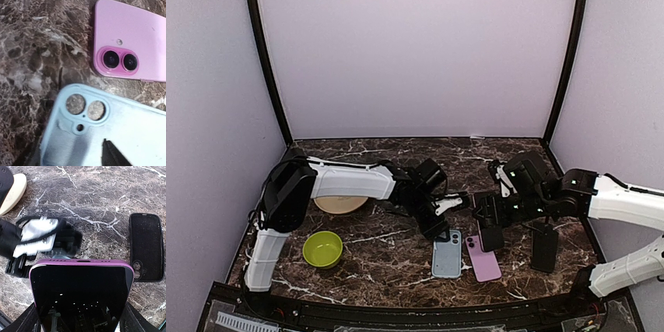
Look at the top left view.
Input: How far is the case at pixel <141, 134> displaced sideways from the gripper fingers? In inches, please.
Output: right: 2.6
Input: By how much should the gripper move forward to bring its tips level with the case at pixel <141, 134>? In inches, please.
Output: 0.8
